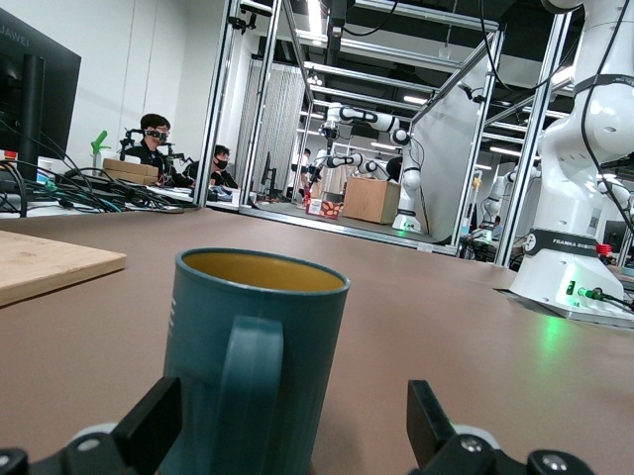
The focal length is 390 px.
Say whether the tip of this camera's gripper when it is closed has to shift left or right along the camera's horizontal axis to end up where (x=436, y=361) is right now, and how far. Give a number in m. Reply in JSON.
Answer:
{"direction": "right", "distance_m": 0.119}

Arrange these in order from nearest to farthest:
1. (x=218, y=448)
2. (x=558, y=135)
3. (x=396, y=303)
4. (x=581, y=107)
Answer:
(x=218, y=448)
(x=396, y=303)
(x=581, y=107)
(x=558, y=135)

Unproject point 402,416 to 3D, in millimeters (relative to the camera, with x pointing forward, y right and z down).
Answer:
(251, 54, 114)

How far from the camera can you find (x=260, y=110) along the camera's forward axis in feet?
6.594

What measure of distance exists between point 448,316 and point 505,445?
0.310 metres

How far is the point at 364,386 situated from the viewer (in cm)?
28.3

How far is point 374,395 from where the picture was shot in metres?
0.272

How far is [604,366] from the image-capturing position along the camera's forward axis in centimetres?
43.8

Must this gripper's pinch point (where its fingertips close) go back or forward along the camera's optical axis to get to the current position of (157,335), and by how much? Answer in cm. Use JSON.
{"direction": "forward", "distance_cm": 13.6}

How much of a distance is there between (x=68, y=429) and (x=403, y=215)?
8.214 feet

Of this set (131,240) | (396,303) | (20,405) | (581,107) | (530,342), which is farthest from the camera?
(581,107)

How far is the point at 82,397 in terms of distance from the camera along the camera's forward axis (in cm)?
20.8

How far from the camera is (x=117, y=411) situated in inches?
7.93

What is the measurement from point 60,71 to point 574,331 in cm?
134.7

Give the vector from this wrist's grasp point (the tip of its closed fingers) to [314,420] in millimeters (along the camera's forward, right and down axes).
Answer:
(4, 8, 16)

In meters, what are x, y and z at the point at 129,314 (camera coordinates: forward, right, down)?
(0.333, -0.166, 0.063)

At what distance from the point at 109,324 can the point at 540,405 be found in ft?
1.154

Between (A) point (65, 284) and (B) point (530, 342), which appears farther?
(B) point (530, 342)

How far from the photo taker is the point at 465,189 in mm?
2097

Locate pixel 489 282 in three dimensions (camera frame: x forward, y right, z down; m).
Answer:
(0.948, 0.420, 0.101)

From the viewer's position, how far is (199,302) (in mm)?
142

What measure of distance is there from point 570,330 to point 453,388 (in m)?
0.405

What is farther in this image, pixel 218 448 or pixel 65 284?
pixel 65 284

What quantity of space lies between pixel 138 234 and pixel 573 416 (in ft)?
2.275

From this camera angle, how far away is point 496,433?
0.819ft

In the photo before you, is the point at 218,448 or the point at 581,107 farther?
the point at 581,107

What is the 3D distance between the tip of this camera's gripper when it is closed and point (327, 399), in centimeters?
10.1
